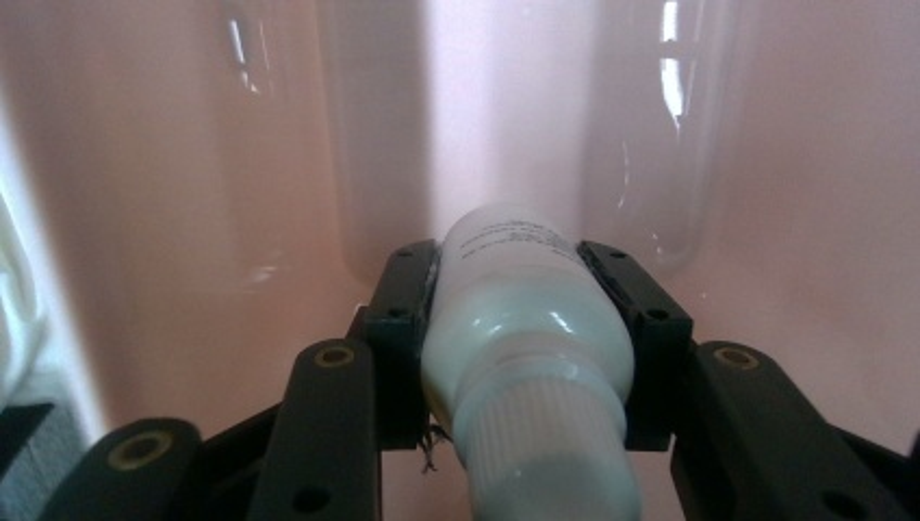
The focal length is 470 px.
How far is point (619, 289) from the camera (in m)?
0.084
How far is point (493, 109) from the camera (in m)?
0.171
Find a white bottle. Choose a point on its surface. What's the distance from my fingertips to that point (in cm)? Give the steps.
Where the fingertips would meet: at (496, 287), depth ≈ 11.2 cm
White bottle: at (528, 350), depth ≈ 6.5 cm
Forward = object depth − fingertip depth = 6.5 − 11.2 = -4.7 cm
Right of the fingertips ≈ 0.1 cm
Down from the fingertips ≈ 0.6 cm
Distance = √(forward² + right² + down²) = √((-4.7)² + 0.1² + 0.6²) = 4.7 cm
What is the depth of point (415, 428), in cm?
8.0
